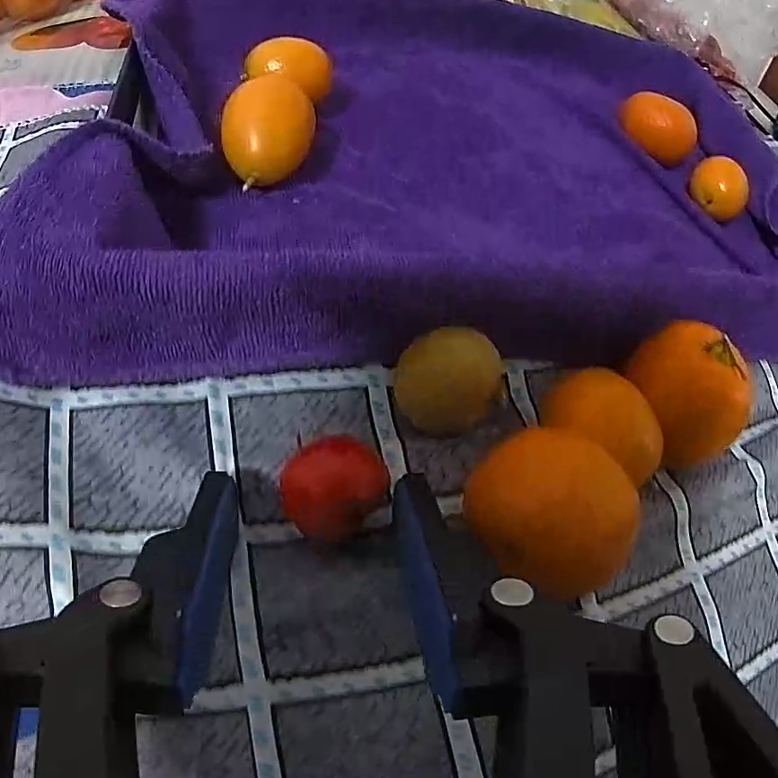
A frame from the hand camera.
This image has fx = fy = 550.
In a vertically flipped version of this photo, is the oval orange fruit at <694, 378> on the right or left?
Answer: right
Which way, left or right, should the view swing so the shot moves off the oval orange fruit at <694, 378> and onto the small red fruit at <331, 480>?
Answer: left
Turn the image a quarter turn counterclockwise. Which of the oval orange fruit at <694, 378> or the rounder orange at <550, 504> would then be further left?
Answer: the oval orange fruit
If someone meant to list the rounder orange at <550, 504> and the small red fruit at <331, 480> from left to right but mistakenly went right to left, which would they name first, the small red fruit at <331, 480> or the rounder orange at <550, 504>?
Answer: the rounder orange
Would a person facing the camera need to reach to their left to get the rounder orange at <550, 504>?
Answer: yes
